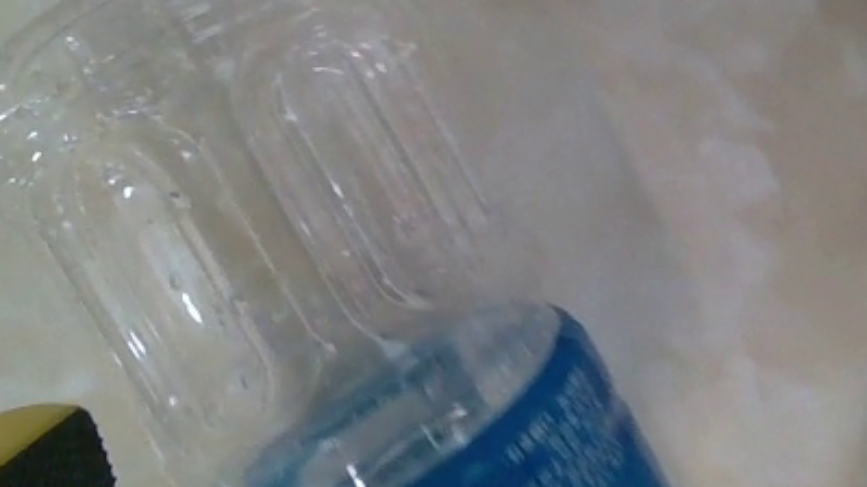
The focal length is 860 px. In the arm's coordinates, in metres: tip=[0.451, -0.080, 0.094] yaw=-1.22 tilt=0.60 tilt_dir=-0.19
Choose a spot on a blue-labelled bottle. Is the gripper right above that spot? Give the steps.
Blue-labelled bottle: at (359, 331)
Spot straight below the gripper: (476, 414)
Error right in the image ≈ -0.006 m
Error up in the image ≈ 0.001 m
Image right, in the arm's axes = (cos(yaw), sin(yaw)) = (cos(-1.22), sin(-1.22)) = (0.344, -0.939)
Image up, in the arm's axes = (-sin(yaw), cos(yaw)) = (0.939, 0.344)
Move = error right · image right + error up · image up = -0.006 · (0.344, -0.939) + 0.001 · (0.939, 0.344) = (-0.001, 0.006) m
Goal = tip + move = (0.451, -0.080) + (-0.001, 0.006) = (0.450, -0.074) m
Distance to move = √((-0.001)² + 0.006²) = 0.006 m
Lined up (within 0.02 m)? 0.006 < 0.02, so yes
